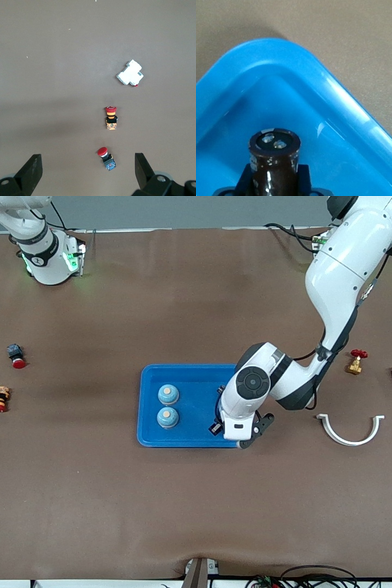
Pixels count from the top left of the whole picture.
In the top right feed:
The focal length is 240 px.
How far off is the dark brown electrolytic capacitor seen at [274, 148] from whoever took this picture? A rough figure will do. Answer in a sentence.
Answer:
Its depth is about 13 cm.
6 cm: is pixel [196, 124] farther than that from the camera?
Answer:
yes
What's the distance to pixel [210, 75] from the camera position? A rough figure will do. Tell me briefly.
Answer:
Estimated at 12 cm.
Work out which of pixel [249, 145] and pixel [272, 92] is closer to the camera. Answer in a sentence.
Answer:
I'd say pixel [249, 145].
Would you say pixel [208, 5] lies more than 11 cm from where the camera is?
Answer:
yes
